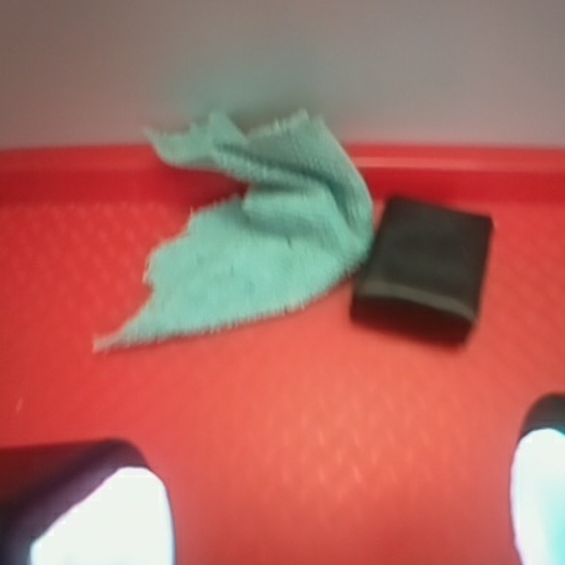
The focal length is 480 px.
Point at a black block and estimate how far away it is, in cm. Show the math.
Position in the image: (425, 270)
Endpoints: (407, 334), (438, 204)
Apparent size = sqrt((438 - 407)**2 + (334 - 204)**2) = 134 px
True size ~ 4.9 cm
Distance = focal length * true size / apparent size = 480 * 4.9 / 134 = 17.6 cm
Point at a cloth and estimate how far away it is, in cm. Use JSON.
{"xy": [259, 233], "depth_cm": 18.7}
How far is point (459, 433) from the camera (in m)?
0.162
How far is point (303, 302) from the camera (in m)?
0.178
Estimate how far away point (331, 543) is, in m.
0.147
